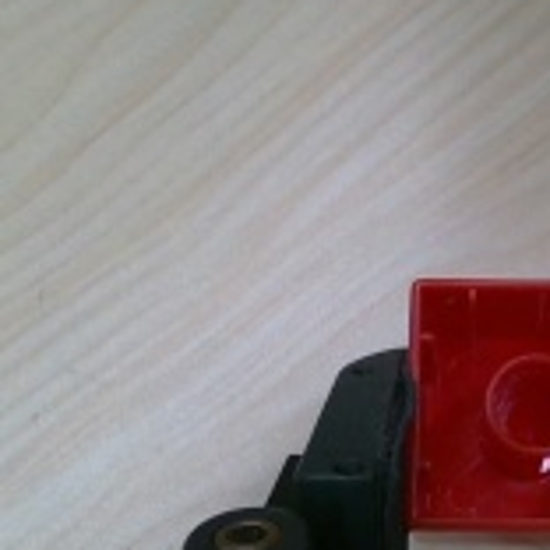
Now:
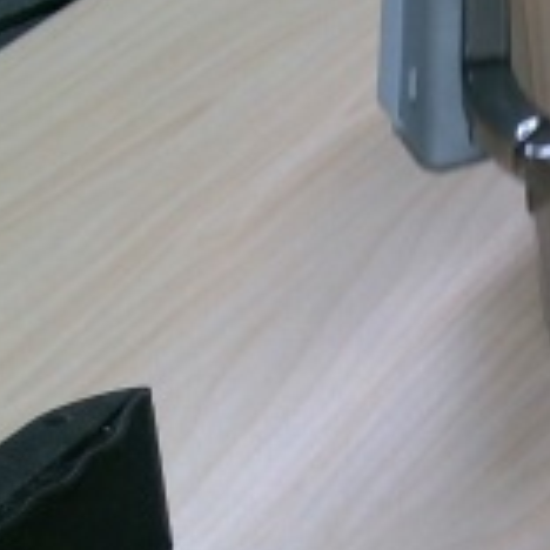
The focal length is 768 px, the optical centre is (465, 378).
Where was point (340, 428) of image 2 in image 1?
[285, 100]
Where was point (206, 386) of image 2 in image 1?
[89, 37]
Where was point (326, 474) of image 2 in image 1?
[259, 159]
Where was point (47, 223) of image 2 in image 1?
out of view
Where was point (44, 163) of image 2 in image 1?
out of view
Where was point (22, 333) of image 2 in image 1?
out of view
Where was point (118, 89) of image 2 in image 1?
out of view
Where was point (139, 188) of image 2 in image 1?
out of view
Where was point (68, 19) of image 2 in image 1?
out of view
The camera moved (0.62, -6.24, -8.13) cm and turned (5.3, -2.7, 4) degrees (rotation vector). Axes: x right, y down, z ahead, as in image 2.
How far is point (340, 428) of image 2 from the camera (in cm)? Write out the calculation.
Match in image 1: (285, 100)
Lens distortion: small
With the camera's turn undone = (285, 100) rotated by (-5.3, 2.7, -4) degrees = (311, 192)
Disparity in y = 192 - 428 = -236 px
Pixels from centre = 192 - 378 = -186 px
Depth = (focal length * move down - pixels from centre * move ahead) / disparity = (768 * (-6.24) - (-186) * (-8.13)) / (-236) = (-4792.32 - 1512.18) / (-236) = -6304.5 / (-236) = 26.7 cm
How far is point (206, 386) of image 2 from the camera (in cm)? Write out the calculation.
Match in image 1: (89, 37)
Lens distortion: small
With the camera's turn undone = (89, 37) rotated by (-5.3, 2.7, -4) degrees = (126, 149)
Disparity in y = 149 - 386 = -237 px
Pixels from centre = 149 - 378 = -229 px
Depth = (focal length * move down - pixels from centre * move ahead) / disparity = (768 * (-6.24) - (-229) * (-8.13)) / (-237) = (-4792.32 - 1861.77) / (-237) = -6654.09 / (-237) = 28.1 cm
